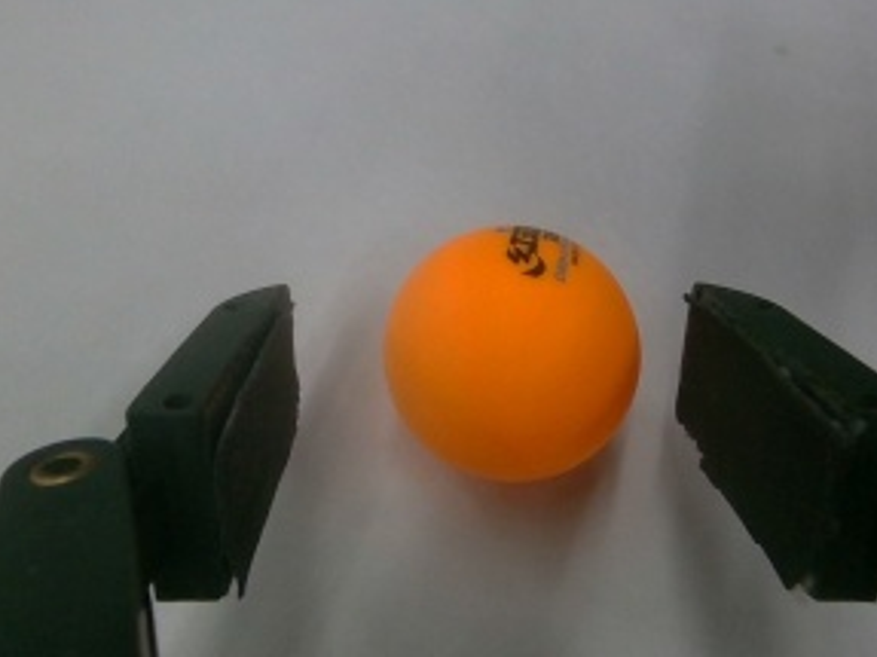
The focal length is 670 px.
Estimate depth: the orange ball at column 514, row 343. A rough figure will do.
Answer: I'd estimate 9 cm.
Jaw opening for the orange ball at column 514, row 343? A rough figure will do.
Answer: 4 cm wide.
